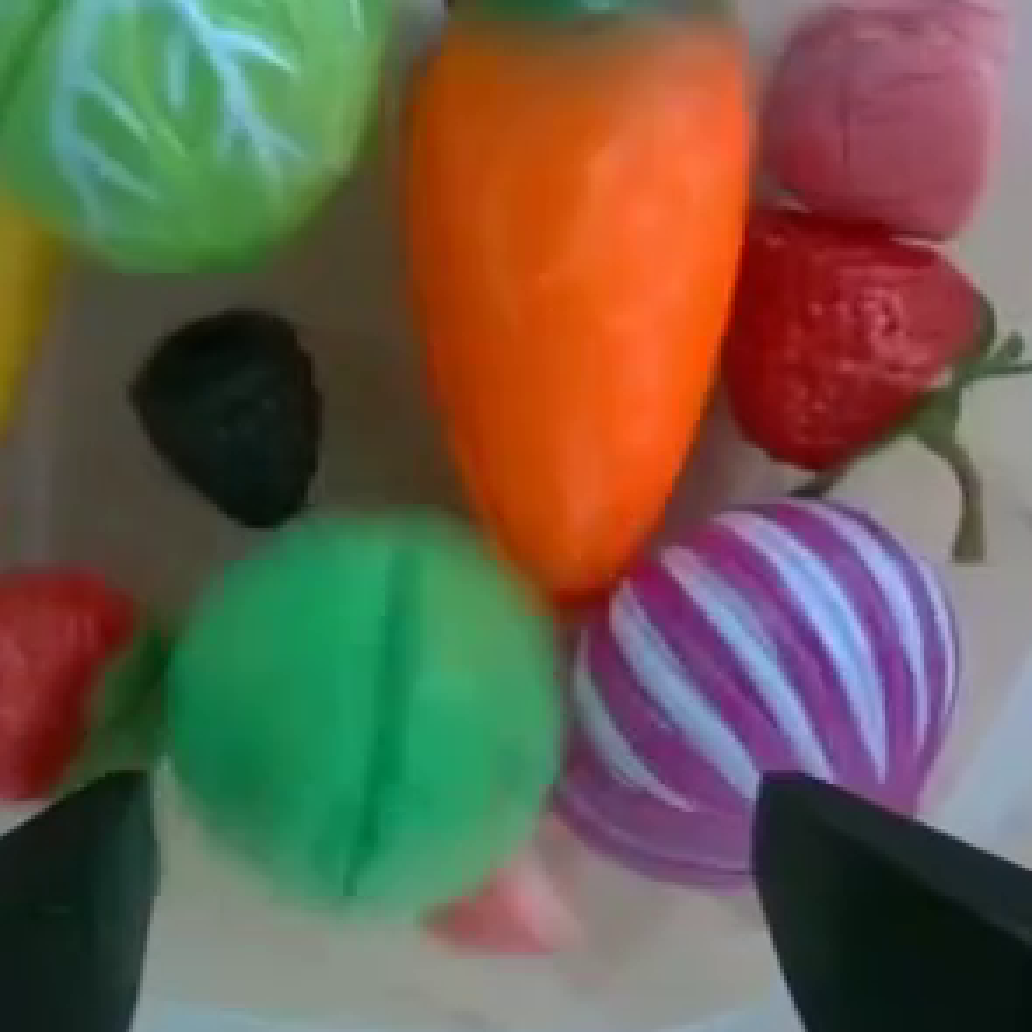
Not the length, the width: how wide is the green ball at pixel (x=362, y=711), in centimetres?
approx. 5 centimetres
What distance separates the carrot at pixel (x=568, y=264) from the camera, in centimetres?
approx. 13 centimetres
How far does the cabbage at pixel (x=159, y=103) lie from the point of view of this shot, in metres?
approx. 0.11 metres
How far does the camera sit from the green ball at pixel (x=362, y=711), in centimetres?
approx. 13 centimetres
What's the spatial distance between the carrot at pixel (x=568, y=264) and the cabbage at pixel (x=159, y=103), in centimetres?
approx. 5 centimetres
